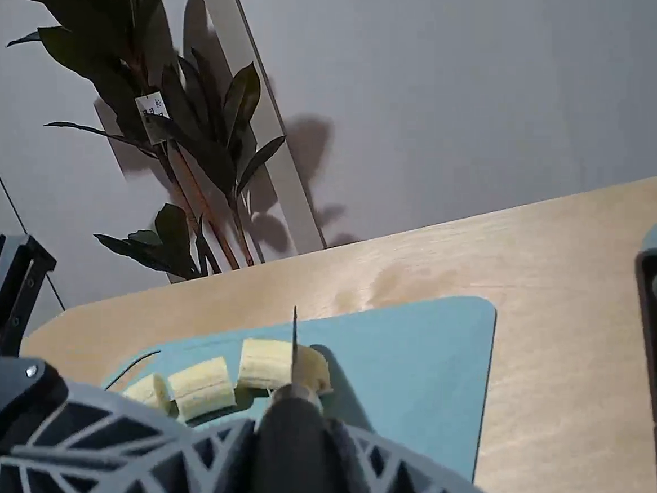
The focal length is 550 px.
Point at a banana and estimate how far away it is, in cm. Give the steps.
Pixel: (201, 389)
Edges: (173, 398), (230, 380)
Size in pixels = sqrt((230 - 173)^2 + (398 - 380)^2) = 60 px
Physical size ≈ 3.1 cm
Depth = focal length * physical size / size in pixels = 550 * 3.1 / 60 = 28.4 cm
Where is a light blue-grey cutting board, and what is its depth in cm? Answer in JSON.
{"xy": [407, 366], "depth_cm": 27.9}
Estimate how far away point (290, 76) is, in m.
1.623
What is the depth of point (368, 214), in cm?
171.8
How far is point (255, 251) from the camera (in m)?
1.672
